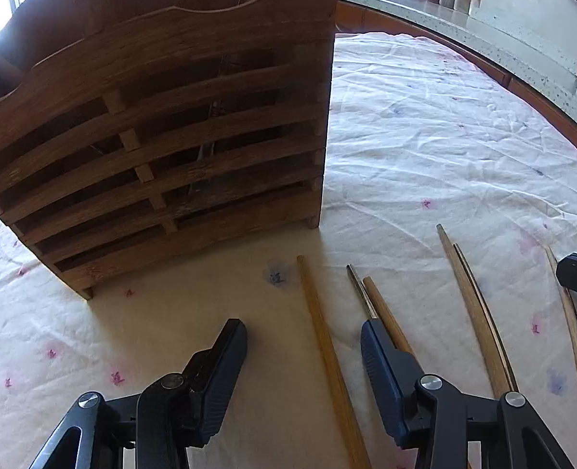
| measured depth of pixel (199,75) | 8.1 cm |
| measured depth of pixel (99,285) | 14.0 cm |
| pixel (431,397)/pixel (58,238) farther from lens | pixel (58,238) |
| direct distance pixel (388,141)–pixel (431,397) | 18.8 cm |
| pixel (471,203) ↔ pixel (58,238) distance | 23.3 cm |
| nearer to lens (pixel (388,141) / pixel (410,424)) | pixel (410,424) |
